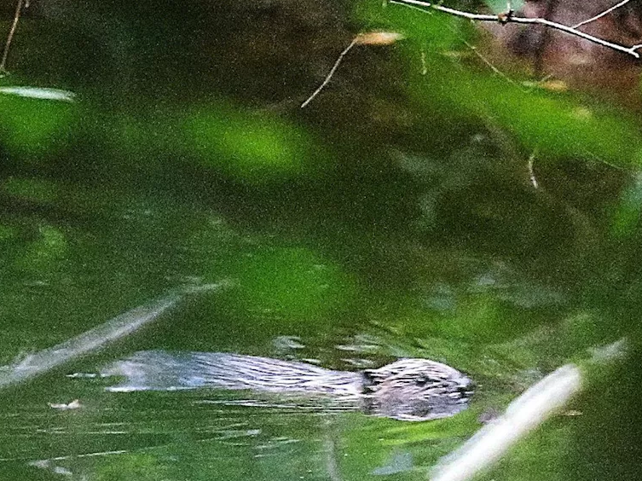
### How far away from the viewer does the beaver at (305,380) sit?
2.81m.

